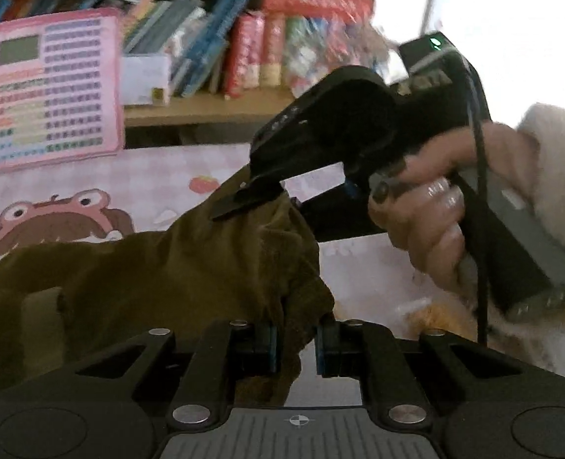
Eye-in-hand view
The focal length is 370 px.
> What's the length of the vector from the printed sheet at (151, 183) to the spot at pixel (137, 344)? [mm]
The distance is about 373 millimetres.
> Which has the larger distance to the camera, the keyboard toy at (25, 94) or the spot at pixel (360, 158)?
The keyboard toy at (25, 94) is further.
> When you look at this photo, can you tell me which of the two, the spot at pixel (461, 274) or the printed sheet at (151, 183), is positioned farther away from the camera that took it?
The printed sheet at (151, 183) is further.
> Estimate depth: the spot at pixel (374, 455). [mm]
Maybe 50 millimetres.
> Along the viewing direction, how far away is the spot at pixel (360, 30)? [mm]
Estimated at 551 millimetres.
> Work out how far the spot at pixel (344, 301) is from the keyboard toy at (25, 94). [mm]
I get 482 millimetres.
